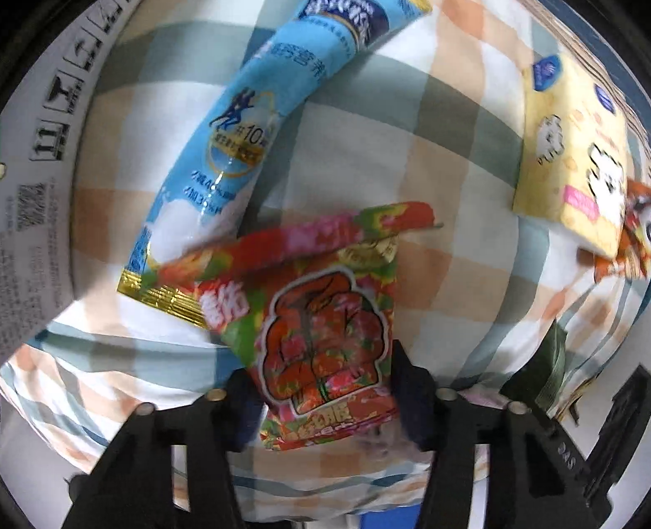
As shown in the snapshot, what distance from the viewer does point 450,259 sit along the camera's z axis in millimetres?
110

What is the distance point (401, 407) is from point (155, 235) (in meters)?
0.109

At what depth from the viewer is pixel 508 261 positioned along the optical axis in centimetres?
11.3

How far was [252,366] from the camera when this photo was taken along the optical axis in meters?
0.085

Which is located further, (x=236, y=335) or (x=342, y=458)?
(x=342, y=458)

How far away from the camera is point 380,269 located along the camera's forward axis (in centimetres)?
8.5

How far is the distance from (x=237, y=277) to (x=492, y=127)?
0.440ft

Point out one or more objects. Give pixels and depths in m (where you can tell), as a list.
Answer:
- white cardboard box (32, 183)
- yellow packet (576, 162)
- light blue pouch (240, 133): 0.070 m
- checked cloth (452, 162): 0.098 m

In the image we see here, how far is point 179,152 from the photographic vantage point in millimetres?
78

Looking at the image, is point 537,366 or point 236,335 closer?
point 236,335

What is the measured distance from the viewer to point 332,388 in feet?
0.301

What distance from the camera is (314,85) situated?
7.4 centimetres

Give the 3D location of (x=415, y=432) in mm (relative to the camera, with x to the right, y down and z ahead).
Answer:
(29, 54, 66)

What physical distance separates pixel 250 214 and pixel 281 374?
62 mm

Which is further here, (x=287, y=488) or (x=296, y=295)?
(x=287, y=488)

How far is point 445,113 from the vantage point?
3.56 inches

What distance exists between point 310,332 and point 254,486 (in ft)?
0.636

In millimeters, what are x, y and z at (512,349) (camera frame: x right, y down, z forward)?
(134, 59, 139)
